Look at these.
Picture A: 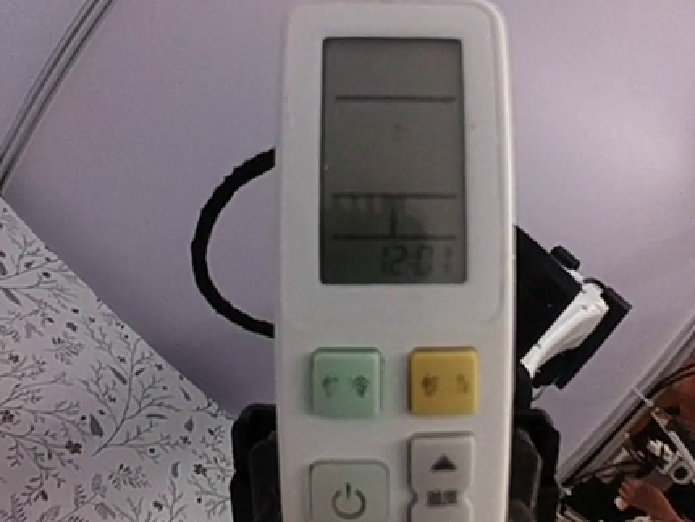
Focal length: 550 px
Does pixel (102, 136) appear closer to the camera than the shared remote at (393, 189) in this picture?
no

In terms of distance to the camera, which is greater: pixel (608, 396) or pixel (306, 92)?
pixel (608, 396)

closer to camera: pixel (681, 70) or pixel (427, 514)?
pixel (427, 514)

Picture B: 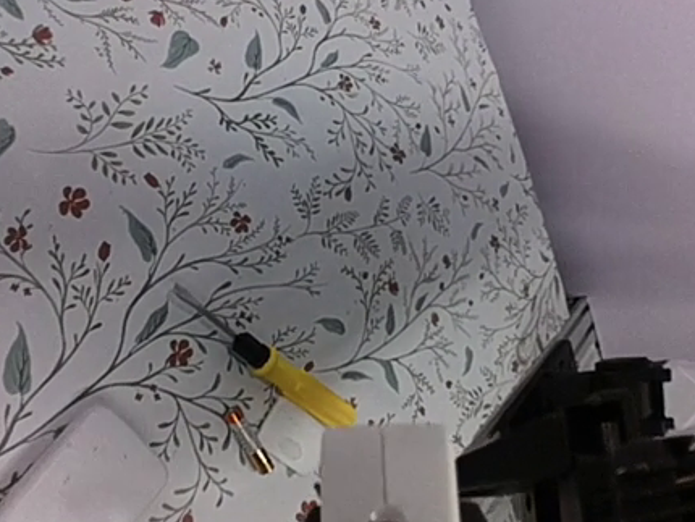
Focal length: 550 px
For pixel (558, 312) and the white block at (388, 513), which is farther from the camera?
pixel (558, 312)

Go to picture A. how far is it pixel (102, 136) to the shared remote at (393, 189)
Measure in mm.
846 mm

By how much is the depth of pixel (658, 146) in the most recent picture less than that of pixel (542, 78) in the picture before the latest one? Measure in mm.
109 mm

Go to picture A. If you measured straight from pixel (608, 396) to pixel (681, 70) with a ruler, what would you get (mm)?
496 mm

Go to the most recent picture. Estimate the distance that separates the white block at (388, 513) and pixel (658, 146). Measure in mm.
667 mm

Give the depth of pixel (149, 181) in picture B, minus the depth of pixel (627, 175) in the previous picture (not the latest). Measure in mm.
-412 mm

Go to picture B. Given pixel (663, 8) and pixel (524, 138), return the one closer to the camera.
pixel (663, 8)

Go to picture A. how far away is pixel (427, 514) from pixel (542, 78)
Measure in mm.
740 mm

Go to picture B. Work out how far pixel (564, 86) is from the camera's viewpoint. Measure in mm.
643 mm

